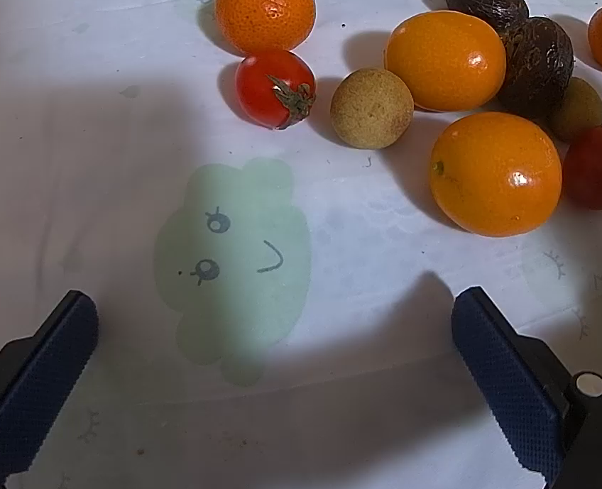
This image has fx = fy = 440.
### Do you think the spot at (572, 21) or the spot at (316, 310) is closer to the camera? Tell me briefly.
Should be the spot at (316, 310).

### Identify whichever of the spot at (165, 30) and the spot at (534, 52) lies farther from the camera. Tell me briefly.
Farther: the spot at (165, 30)

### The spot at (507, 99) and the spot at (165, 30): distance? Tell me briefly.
About 0.145 m.

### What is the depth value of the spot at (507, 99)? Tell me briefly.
Close to 0.142 m.

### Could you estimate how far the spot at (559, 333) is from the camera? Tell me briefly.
0.119 m.

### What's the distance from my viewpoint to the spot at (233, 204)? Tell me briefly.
Somewhere near 0.132 m.

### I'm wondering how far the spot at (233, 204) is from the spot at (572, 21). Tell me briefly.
I'd say 0.216 m.

